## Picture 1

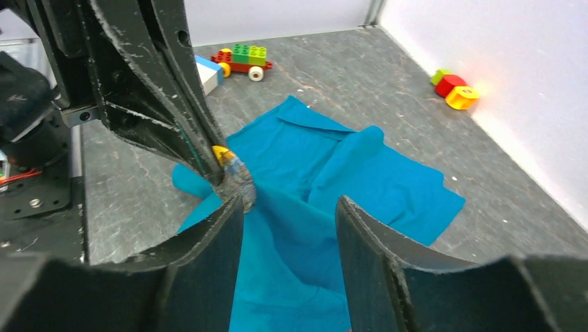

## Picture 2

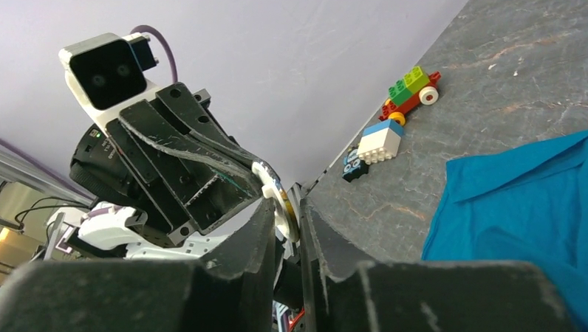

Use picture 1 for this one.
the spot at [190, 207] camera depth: 41.4cm
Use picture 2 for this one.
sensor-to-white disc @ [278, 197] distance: 14.7cm
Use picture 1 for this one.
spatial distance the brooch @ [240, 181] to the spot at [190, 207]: 27.7cm
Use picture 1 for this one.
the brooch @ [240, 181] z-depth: 16.5cm
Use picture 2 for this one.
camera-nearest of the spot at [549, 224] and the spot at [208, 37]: the spot at [549, 224]
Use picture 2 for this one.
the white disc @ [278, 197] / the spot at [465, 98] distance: 41.5cm
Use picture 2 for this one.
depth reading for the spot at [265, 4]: 61.0cm
